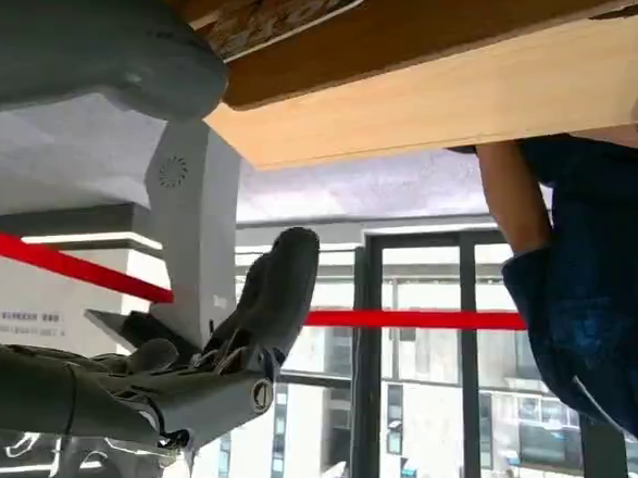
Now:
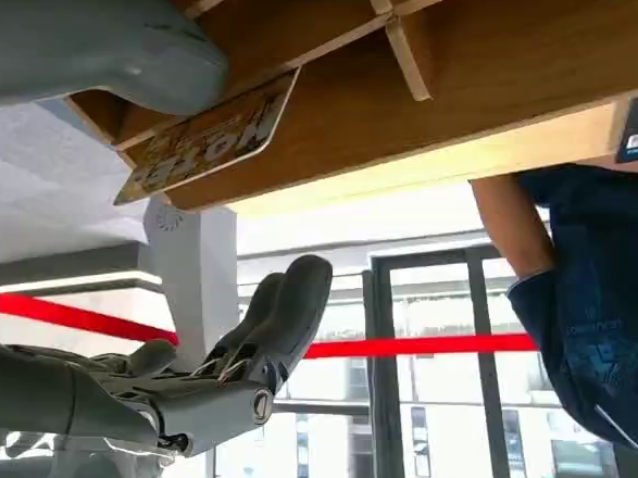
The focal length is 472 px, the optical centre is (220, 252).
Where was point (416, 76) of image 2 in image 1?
out of view
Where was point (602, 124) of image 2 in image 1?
[632, 88]
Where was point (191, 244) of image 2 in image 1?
[192, 203]
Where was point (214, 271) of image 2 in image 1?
[213, 231]
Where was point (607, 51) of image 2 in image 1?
out of view
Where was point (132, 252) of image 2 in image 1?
[127, 214]
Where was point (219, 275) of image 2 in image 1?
[217, 236]
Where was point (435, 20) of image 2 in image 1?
out of view
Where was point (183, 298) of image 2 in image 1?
[180, 255]
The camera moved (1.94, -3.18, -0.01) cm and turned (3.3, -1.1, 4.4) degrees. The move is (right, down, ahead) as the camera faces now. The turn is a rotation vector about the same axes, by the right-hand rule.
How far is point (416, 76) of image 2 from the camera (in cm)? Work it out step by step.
Match in image 1: out of view, so can't triangulate
Estimated depth ≈ 12.1 cm
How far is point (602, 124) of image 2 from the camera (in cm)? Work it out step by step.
Match in image 1: (632, 88)
Lens distortion: small
Without the rotation = (632, 88) rotated by (-3.3, 1.1, -4.4) degrees = (627, 84)
Parallax in y = 84 - 124 = -40 px
Pixels from centre = 84 - 252 = -168 px
Depth = (focal length × move down - pixels from centre × move ahead) / parallax = (472 × (-3.18) - (-168) × (-0.01)) / (-40) = (-1500.96 - 1.68) / (-40) = -1502.64 / (-40) = 37.6 cm
